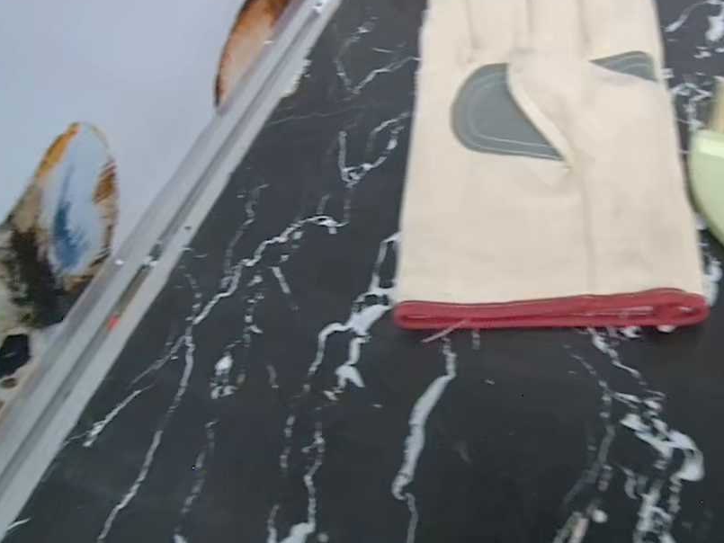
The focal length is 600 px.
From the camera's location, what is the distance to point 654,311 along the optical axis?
22.6cm

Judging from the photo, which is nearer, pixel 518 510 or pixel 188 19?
pixel 518 510

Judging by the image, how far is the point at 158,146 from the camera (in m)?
0.437

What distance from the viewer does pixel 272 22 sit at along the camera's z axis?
50.8 centimetres

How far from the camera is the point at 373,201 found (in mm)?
308

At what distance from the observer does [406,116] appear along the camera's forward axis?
33.8 cm

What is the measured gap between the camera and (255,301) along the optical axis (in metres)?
0.293

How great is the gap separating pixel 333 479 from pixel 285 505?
1.9 cm

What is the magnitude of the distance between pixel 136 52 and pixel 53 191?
9.8cm

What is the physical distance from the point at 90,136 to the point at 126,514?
8.91 inches

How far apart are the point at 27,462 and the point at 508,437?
19.8 cm

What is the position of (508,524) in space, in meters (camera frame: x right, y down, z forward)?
(0.052, 0.083, 0.206)

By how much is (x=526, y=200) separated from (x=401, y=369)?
0.092 meters

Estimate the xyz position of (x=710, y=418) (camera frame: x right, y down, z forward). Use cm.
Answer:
(12.9, 5.1, 20.4)

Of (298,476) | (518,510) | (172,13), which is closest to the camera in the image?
(518,510)

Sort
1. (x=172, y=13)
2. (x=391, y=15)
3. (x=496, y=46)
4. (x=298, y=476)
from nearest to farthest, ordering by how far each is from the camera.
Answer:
(x=298, y=476) → (x=496, y=46) → (x=391, y=15) → (x=172, y=13)

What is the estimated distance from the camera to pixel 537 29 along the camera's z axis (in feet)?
1.091

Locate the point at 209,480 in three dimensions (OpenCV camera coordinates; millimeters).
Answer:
(-56, 76, 250)

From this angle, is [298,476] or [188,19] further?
[188,19]

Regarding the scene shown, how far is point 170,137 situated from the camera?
0.444m

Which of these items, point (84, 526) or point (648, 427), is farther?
point (84, 526)

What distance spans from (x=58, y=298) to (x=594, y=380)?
0.311 meters

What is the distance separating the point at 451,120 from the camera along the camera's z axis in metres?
0.311
